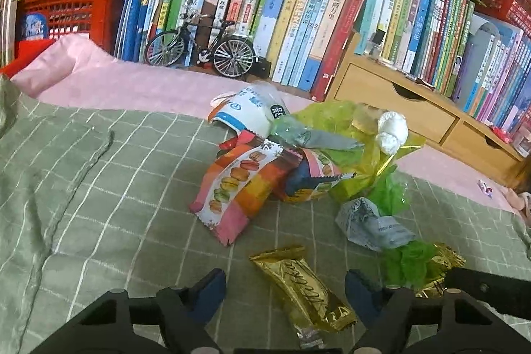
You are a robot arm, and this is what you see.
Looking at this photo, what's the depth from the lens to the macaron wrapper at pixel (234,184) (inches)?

7.4 inches.

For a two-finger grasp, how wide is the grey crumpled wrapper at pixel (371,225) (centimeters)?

2.9 centimeters.

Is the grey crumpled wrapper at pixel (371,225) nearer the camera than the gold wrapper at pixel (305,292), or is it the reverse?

The gold wrapper.

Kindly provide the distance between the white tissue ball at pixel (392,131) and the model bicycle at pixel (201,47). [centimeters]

30.9 centimeters.

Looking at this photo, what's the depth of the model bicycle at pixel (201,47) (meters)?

0.363 meters.

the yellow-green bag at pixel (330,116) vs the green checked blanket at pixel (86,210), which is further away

The yellow-green bag.

